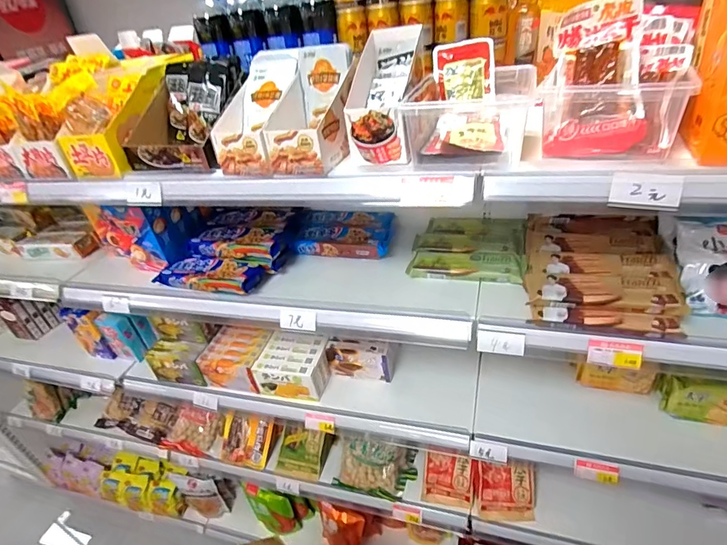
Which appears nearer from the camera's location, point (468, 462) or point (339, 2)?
point (339, 2)

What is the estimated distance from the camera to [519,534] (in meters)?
1.169

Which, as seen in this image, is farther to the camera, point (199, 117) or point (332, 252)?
point (332, 252)

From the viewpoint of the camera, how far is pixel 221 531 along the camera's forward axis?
157.6cm

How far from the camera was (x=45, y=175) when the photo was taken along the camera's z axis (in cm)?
76.4

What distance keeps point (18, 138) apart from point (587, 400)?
1365mm

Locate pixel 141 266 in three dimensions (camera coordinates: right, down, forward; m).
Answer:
(-0.496, -0.013, 0.955)

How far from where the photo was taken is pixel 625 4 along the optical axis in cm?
49.6

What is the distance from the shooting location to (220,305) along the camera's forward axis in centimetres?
98.5

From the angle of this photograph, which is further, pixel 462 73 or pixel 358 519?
pixel 358 519

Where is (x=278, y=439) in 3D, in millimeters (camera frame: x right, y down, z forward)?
(-250, 491, 1257)

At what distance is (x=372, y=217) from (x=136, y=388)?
823 mm

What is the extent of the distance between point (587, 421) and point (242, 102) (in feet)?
3.631

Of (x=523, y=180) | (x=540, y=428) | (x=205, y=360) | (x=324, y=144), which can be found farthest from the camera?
(x=540, y=428)

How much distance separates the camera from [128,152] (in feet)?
2.334

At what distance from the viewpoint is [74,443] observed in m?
1.807

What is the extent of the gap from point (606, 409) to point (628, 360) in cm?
58.6

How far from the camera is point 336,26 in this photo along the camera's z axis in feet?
2.837

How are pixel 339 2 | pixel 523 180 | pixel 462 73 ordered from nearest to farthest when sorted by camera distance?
pixel 523 180
pixel 462 73
pixel 339 2

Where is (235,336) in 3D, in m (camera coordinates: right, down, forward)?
(-0.325, 0.164, 1.089)

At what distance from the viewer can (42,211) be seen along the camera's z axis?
117.0 cm

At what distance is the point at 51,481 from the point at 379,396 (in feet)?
5.491

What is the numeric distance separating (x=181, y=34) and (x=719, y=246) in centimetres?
127.8
